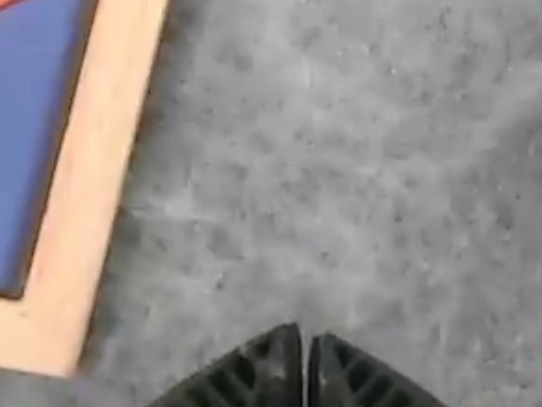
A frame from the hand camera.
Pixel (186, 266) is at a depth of 5.4 inches.
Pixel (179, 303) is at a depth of 5.3 inches.
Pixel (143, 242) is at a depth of 5.3 inches.
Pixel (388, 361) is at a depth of 5.6 inches.
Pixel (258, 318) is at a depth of 5.4 inches.
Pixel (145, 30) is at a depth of 5.1 inches.
